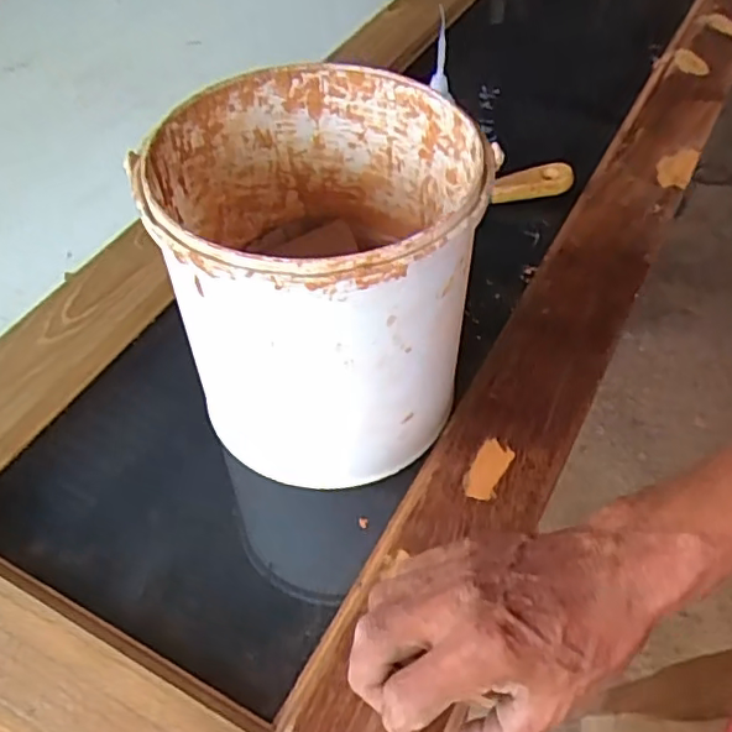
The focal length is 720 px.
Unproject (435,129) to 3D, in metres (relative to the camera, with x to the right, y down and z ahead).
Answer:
(0.041, -0.139, 0.420)

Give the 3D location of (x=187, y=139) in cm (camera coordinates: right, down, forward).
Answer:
(-10.3, -13.1, 41.2)

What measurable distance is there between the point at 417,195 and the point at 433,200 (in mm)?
14

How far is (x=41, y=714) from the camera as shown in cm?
36.6

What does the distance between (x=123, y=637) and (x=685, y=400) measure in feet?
4.922

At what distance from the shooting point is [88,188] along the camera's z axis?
841mm

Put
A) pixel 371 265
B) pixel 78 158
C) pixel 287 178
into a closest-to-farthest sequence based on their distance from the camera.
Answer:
1. pixel 371 265
2. pixel 287 178
3. pixel 78 158

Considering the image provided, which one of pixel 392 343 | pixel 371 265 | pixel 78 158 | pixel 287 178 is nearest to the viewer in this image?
pixel 371 265

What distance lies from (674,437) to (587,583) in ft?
4.394

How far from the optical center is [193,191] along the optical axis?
430 millimetres

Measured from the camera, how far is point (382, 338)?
36.4 cm

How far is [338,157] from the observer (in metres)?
0.473

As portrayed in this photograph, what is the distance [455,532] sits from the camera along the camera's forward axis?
1.393ft

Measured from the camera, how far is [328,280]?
12.43 inches

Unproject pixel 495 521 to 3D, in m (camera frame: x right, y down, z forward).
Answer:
(0.078, 0.094, 0.433)

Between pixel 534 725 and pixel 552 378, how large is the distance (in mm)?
237

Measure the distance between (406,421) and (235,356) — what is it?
0.113 meters

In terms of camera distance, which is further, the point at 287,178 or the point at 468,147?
the point at 287,178

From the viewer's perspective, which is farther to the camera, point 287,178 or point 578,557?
point 287,178

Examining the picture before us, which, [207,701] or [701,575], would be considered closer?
[701,575]

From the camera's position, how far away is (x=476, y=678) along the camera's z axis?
0.310 m

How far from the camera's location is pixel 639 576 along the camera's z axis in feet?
1.083

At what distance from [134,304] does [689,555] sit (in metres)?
0.412
